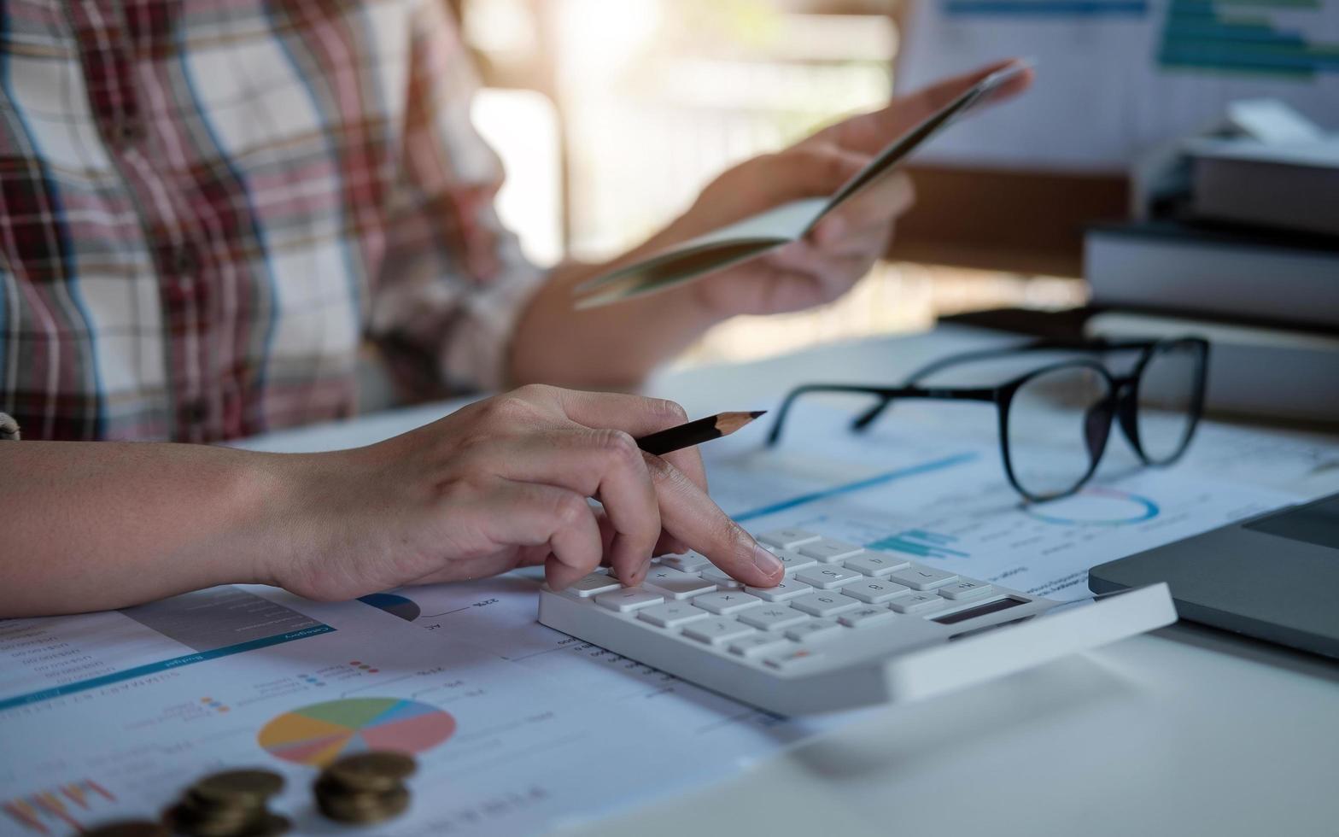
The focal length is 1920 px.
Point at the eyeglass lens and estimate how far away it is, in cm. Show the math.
Location: (1058, 429)
Endpoints: (1032, 495), (1084, 365)
Apparent size = sqrt((1084 - 1032)^2 + (495 - 365)^2) = 140 px
True size: about 5.4 cm
Depth = focal length * true size / apparent size = 1920 * 5.4 / 140 = 74.1 cm
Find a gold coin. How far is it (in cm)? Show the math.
Location: (365, 805)
Endpoints: (318, 808), (409, 803)
Apparent size = sqrt((409 - 318)^2 + (808 - 803)^2) = 91 px
True size: about 2.1 cm
Depth = focal length * true size / apparent size = 1920 * 2.1 / 91 = 44.3 cm
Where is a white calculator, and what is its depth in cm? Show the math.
Location: (834, 626)
Endpoints: (540, 620), (1172, 620)
Apparent size = 1172 - 540 = 632 px
True size: about 17.3 cm
Depth = focal length * true size / apparent size = 1920 * 17.3 / 632 = 52.6 cm
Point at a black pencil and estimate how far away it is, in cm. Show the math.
Location: (695, 433)
Endpoints: (638, 446), (766, 412)
Apparent size = sqrt((766 - 638)^2 + (446 - 412)^2) = 132 px
True size: about 4.0 cm
Depth = focal length * true size / apparent size = 1920 * 4.0 / 132 = 58.2 cm
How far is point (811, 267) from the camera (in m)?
0.837
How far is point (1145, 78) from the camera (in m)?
1.017
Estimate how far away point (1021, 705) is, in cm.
51.4
